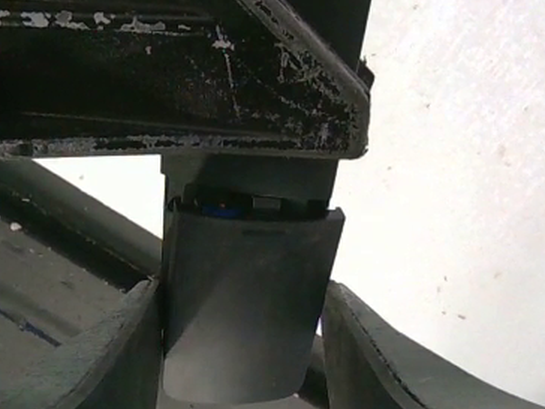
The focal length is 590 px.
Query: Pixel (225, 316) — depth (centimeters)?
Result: It's about 13.9 centimeters away.
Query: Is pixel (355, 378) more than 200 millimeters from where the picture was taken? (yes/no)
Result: No.
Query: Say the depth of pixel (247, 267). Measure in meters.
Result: Roughly 0.134 meters.
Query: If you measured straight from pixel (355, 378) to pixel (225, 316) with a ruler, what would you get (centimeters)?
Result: About 4.8 centimeters apart.
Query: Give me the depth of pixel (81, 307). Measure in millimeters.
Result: Depth: 334 millimeters.
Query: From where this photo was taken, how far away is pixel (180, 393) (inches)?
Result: Approximately 5.8 inches.
